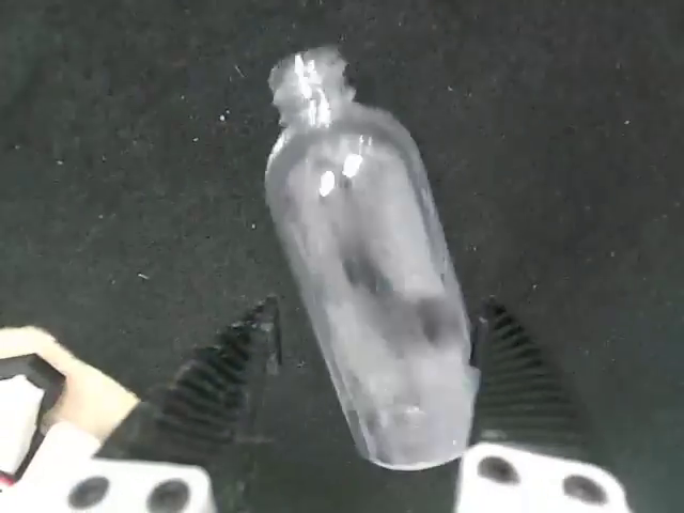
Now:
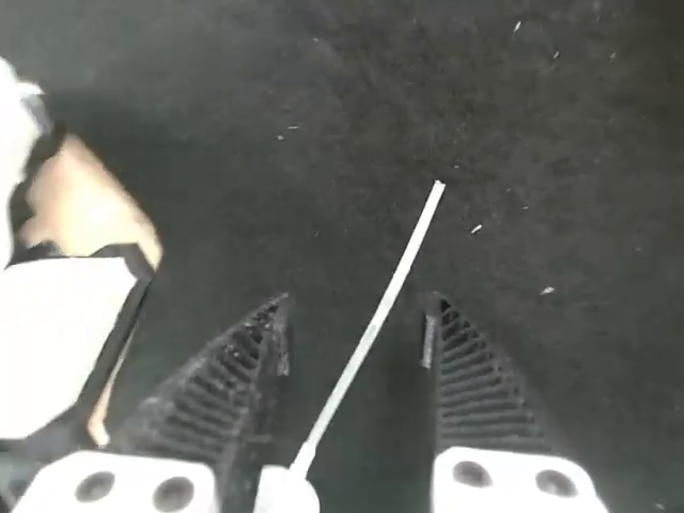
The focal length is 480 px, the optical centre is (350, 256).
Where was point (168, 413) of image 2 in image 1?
on the gripper
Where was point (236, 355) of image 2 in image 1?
on the gripper
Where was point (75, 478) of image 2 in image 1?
on the gripper
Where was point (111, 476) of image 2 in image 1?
on the gripper
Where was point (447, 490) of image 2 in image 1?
on the gripper
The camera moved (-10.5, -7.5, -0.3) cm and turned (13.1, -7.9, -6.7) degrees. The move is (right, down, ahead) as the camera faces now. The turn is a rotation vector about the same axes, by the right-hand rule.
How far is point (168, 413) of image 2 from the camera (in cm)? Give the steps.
In image 1: it moves with the camera, so can't triangulate
Depth by eye ≈ 9.1 cm
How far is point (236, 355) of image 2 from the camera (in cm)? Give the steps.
In image 1: it moves with the camera, so can't triangulate
Depth by eye ≈ 10.9 cm
